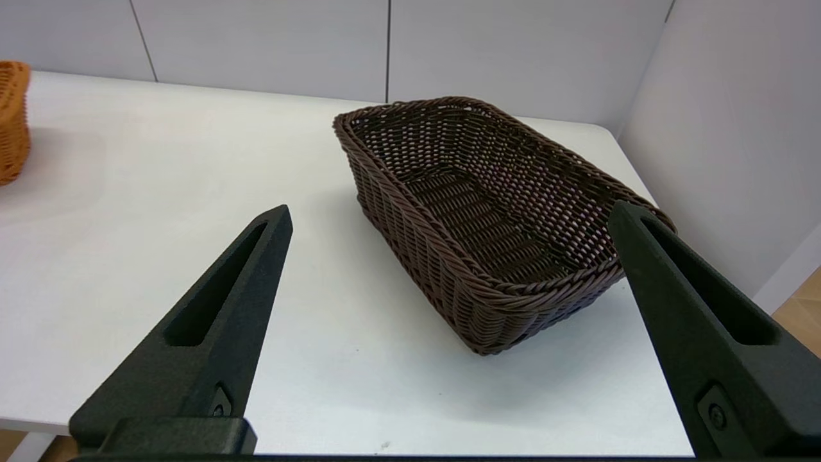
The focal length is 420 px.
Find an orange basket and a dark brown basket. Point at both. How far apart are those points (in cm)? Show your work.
Orange basket: at (18, 146), depth ≈ 45.1 cm
Dark brown basket: at (485, 201), depth ≈ 46.7 cm
Offset in the image plane ≈ 51.7 cm
Depth offset = 46.7 - 45.1 = 1.6 cm
Total distance = √(offset in the image plane² + depth offset²) = √(51.7² + 1.6²) = 51.7 cm
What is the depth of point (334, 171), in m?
0.515
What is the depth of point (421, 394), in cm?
29.5
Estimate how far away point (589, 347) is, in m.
0.333
